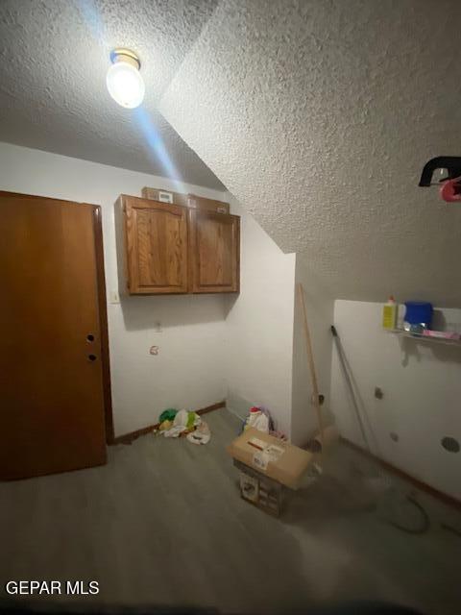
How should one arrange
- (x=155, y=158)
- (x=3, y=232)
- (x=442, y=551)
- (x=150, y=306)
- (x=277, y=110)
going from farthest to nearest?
(x=150, y=306) > (x=155, y=158) > (x=3, y=232) > (x=442, y=551) > (x=277, y=110)

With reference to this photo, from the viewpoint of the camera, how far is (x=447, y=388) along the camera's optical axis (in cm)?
138

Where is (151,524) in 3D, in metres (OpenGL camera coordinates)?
(-0.44, -1.21, -1.27)

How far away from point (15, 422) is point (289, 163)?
89.2 inches

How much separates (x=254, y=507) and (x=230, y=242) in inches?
76.2

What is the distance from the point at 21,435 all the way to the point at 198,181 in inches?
93.6

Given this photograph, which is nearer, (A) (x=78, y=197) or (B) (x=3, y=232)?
(B) (x=3, y=232)

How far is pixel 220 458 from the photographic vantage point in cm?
176

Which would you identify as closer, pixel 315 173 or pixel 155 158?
pixel 315 173

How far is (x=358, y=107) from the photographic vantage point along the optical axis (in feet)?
2.56

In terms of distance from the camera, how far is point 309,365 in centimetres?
182

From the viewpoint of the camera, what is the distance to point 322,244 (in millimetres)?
1436

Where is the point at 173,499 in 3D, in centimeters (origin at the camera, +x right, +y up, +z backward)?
(-36, -120, -142)

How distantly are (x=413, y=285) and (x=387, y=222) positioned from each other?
541 mm

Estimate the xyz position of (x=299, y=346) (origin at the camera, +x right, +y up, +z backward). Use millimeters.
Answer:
(529, -300, -1750)

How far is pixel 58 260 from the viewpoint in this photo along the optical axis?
150 centimetres

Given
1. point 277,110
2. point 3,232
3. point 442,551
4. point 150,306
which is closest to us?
point 277,110

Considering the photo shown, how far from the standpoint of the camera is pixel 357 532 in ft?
4.00

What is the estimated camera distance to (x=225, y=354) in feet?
8.27

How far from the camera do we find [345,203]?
1.10m

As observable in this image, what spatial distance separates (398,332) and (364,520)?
3.67 feet

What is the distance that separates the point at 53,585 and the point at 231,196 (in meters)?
2.78

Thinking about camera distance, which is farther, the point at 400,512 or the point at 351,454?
the point at 351,454
